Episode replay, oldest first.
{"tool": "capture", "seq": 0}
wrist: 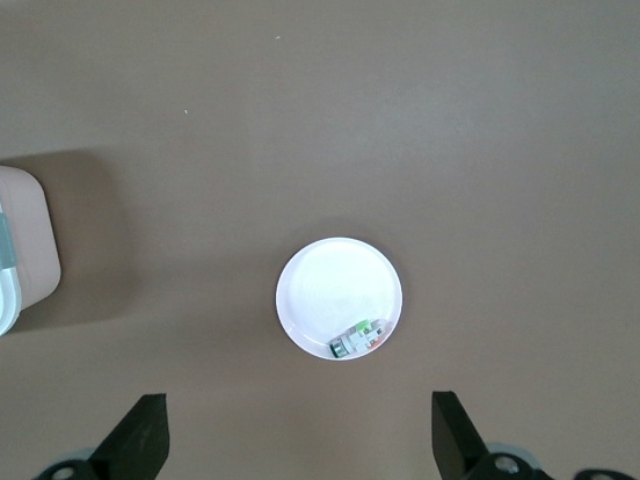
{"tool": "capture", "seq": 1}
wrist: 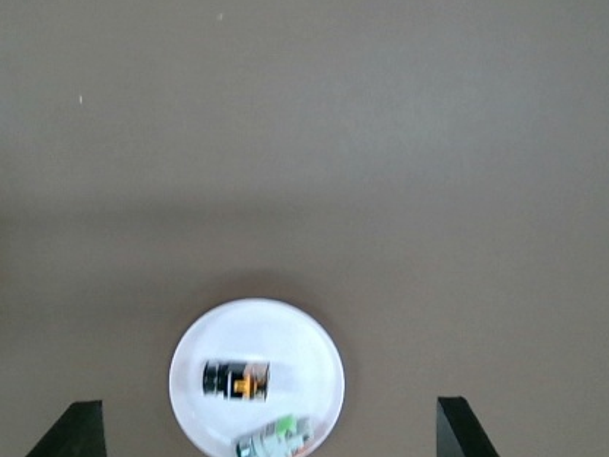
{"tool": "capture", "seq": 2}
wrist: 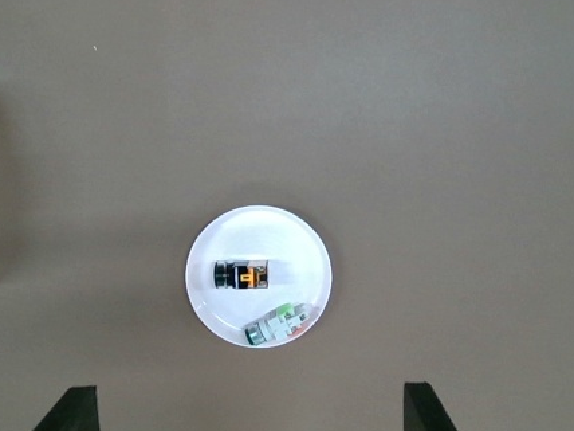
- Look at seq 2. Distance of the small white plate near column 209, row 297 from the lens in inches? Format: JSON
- {"value_in": 26.5}
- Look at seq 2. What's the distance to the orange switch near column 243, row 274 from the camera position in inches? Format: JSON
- {"value_in": 25.6}
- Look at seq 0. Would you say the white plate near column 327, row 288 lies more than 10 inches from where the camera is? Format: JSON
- {"value": true}
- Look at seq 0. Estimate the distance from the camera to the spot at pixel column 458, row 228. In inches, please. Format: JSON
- {"value_in": 25.8}
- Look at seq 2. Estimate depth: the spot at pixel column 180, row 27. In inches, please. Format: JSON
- {"value_in": 24.9}
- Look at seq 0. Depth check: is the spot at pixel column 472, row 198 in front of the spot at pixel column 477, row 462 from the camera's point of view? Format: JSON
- {"value": false}
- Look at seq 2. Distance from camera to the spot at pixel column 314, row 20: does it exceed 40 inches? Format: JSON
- {"value": false}
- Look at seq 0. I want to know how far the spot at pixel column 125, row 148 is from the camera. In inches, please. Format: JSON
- {"value_in": 25.9}
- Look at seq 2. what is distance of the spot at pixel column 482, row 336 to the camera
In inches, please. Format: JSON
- {"value_in": 27.2}
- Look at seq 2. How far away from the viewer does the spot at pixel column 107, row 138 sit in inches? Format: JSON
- {"value_in": 25.6}
